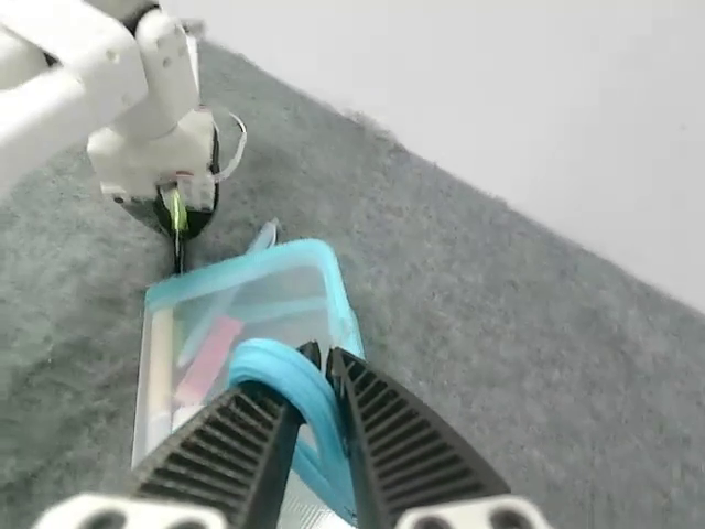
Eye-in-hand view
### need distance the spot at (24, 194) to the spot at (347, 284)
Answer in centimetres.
Around 23.8 centimetres.

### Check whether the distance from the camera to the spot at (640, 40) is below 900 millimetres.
Yes.

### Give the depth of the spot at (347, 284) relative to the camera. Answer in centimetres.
Around 37.9 centimetres.

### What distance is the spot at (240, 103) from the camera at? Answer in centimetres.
Around 48.4 centimetres.

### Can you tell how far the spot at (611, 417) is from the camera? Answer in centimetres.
Around 36.9 centimetres.

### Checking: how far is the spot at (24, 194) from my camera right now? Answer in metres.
Around 0.352 metres.

